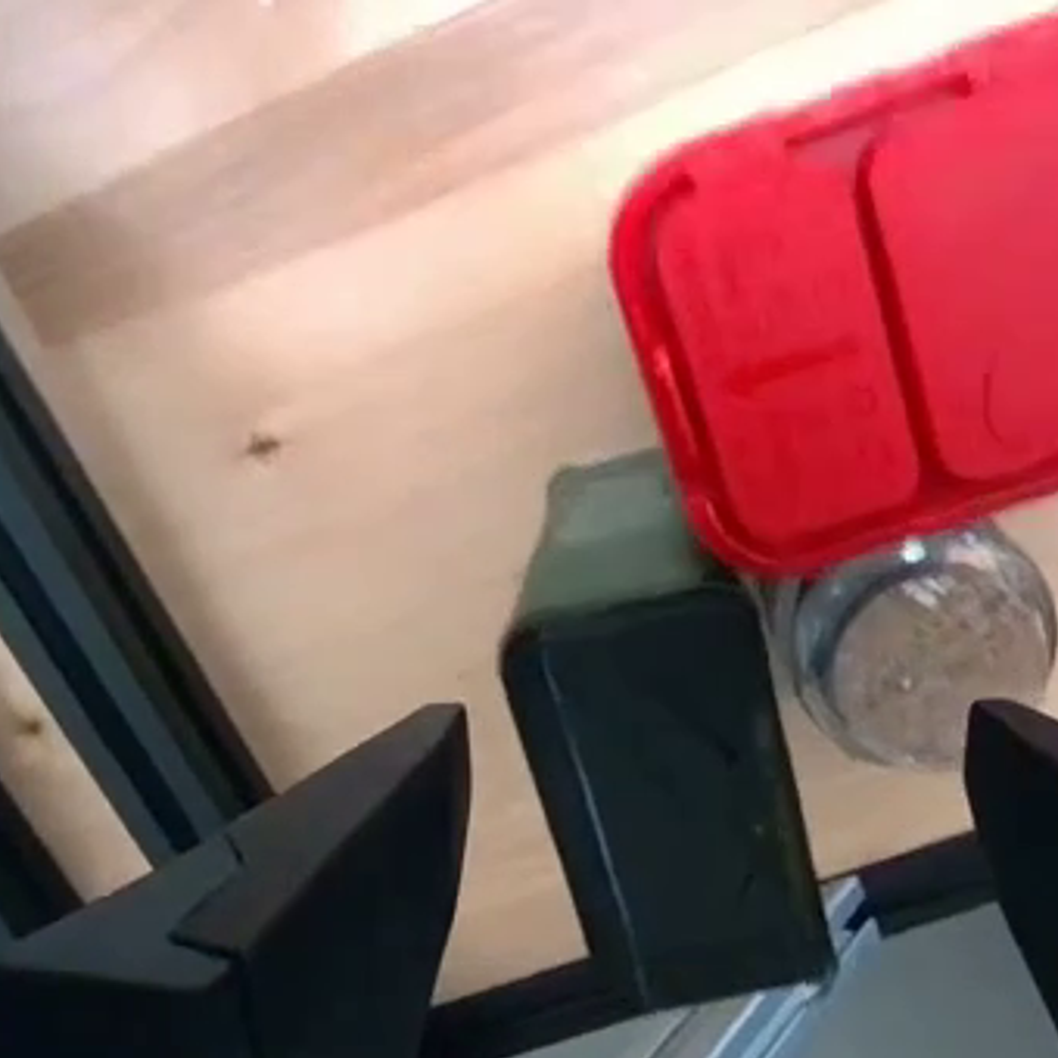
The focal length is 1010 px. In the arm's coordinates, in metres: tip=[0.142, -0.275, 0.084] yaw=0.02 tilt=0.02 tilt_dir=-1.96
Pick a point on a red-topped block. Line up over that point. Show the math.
Red-topped block: at (950, 266)
Where the gripper would land: (700, 686)
Error right in the image ≈ 0.025 m
Error up in the image ≈ 0.050 m
Image right, in the arm's axes = (cos(yaw), sin(yaw)) = (cos(0.02), sin(0.02)) = (1.000, 0.020)
Image up, in the arm's axes = (-sin(yaw), cos(yaw)) = (-0.020, 1.000)
Move = error right × image right + error up × image up = 0.025 × (1.000, 0.020) + 0.050 × (-0.020, 1.000) = (0.024, 0.051) m
Target = tip + move = (0.142, -0.275) + (0.024, 0.051) = (0.166, -0.224) m
Distance to move = √(0.024² + 0.051²) = 0.056 m
Lined up before the move (within 0.02 m)? 0.056 ≥ 0.02, so no
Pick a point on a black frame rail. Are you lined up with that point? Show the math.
Black frame rail: at (29, 536)
Where the gripper would land: (700, 686)
Error right in the image ≈ -0.118 m
Error up in the image ≈ -0.003 m
Image right, in the arm's axes = (cos(yaw), sin(yaw)) = (cos(0.02), sin(0.02)) = (1.000, 0.020)
Image up, in the arm's axes = (-sin(yaw), cos(yaw)) = (-0.020, 1.000)
Move = error right × image right + error up × image up = -0.118 × (1.000, 0.020) + (-0.003) × (-0.020, 1.000) = (-0.118, -0.005) m
Target = tip + move = (0.142, -0.275) + (-0.118, -0.005) = (0.024, -0.280) m
Distance to move = √((-0.118)² + (-0.005)²) = 0.118 m
Lined up (within 0.02 m)? 0.118 ≥ 0.02, so no
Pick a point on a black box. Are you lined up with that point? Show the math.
Black box: at (655, 763)
Where the gripper would land: (700, 686)
Error right in the image ≈ -0.005 m
Error up in the image ≈ -0.011 m
Image right, in the arm's axes = (cos(yaw), sin(yaw)) = (cos(0.02), sin(0.02)) = (1.000, 0.020)
Image up, in the arm's axes = (-sin(yaw), cos(yaw)) = (-0.020, 1.000)
Move = error right × image right + error up × image up = -0.005 × (1.000, 0.020) + (-0.011) × (-0.020, 1.000) = (-0.005, -0.011) m
Target = tip + move = (0.142, -0.275) + (-0.005, -0.011) = (0.137, -0.286) m
Distance to move = √((-0.005)² + (-0.011)²) = 0.012 m
Lined up (within 0.02 m)? 0.012 < 0.02, so yes
